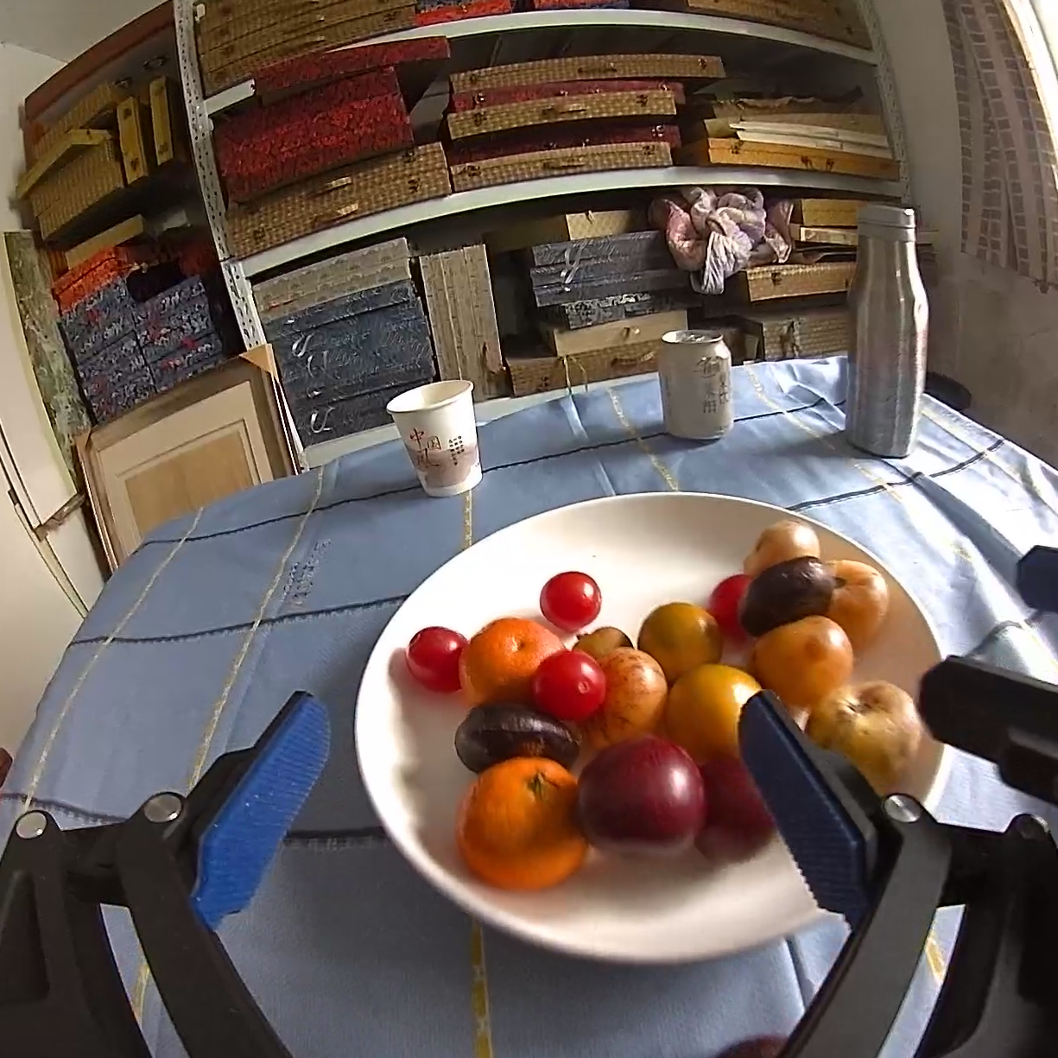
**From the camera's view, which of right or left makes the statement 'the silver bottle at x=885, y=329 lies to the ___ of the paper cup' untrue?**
Left.

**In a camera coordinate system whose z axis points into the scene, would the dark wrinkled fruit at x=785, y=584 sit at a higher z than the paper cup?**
No.

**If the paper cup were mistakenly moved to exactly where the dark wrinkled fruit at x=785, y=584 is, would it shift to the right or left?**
Right.

